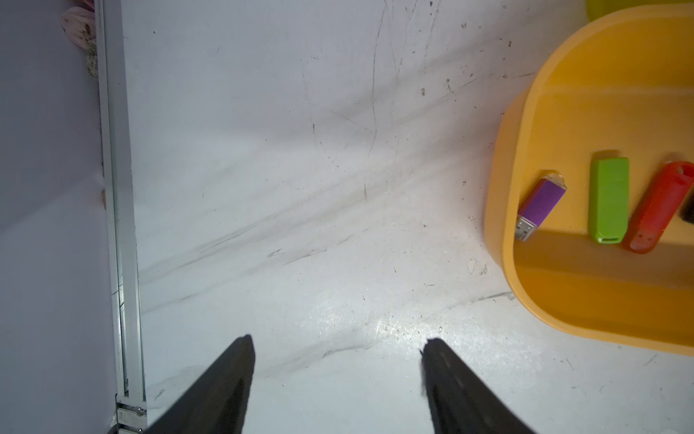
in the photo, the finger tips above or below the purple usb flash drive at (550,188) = below
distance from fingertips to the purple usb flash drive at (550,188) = 0.193 m
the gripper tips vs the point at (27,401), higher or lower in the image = higher
